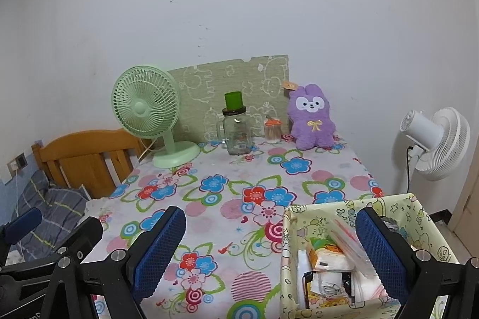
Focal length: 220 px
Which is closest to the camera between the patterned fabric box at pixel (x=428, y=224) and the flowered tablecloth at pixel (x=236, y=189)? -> the patterned fabric box
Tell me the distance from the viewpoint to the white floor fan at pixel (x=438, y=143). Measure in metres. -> about 0.605 metres
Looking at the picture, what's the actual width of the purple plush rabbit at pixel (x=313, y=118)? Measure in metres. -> about 0.123 metres
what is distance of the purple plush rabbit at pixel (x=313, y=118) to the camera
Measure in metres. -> about 0.650 metres
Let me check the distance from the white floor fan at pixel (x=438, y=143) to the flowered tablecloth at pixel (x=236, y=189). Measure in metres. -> about 0.695 metres
